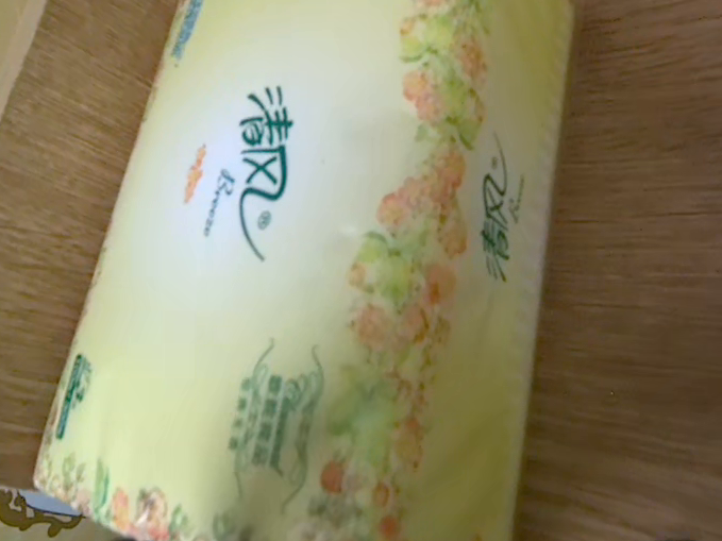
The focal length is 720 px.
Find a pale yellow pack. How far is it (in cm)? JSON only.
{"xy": [292, 398], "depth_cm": 10.9}
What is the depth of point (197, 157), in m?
0.150
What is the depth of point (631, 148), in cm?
14.8
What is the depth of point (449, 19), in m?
0.122
